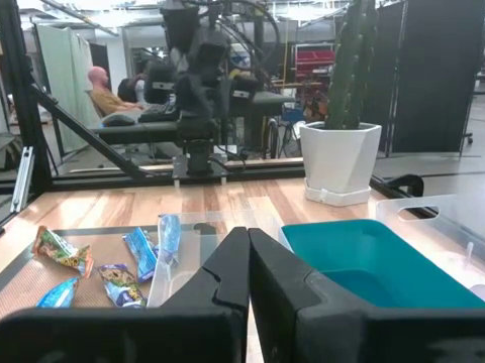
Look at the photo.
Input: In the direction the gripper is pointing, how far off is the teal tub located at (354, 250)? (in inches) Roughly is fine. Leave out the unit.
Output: 10
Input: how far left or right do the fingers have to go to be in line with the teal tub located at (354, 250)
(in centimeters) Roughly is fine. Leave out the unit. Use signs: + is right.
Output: 16
